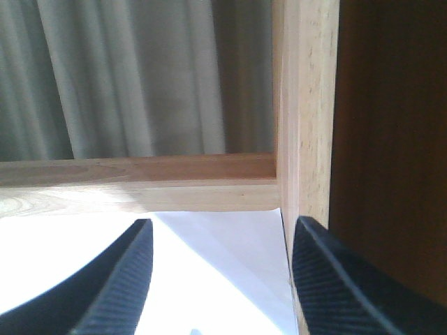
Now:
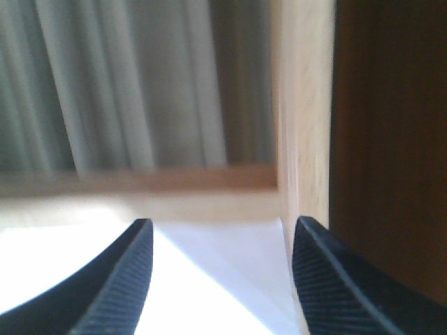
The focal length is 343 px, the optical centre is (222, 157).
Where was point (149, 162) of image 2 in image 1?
[149, 152]
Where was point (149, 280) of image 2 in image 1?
on the gripper
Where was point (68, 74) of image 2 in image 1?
[66, 63]
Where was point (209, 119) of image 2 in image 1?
[209, 109]
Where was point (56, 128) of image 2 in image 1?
[55, 118]
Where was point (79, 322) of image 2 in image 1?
on the gripper
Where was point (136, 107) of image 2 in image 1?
[135, 97]
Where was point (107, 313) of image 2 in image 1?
on the gripper
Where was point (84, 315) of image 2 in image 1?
on the gripper
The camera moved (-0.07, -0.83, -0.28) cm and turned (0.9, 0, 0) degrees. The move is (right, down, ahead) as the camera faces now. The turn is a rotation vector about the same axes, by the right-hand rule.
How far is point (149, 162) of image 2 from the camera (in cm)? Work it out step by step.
Same point in image 1: (149, 152)
Lens distortion: small
With the camera's turn undone = (149, 152) rotated by (-0.9, 0, 0) degrees = (149, 157)
Disparity in y = 157 − 162 = -5 px, too small to triangulate
Depth by eye ≈ 64.6 cm
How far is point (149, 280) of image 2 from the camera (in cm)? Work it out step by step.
Same point in image 1: it moves with the camera, so can't triangulate
Depth by eye ≈ 11.7 cm
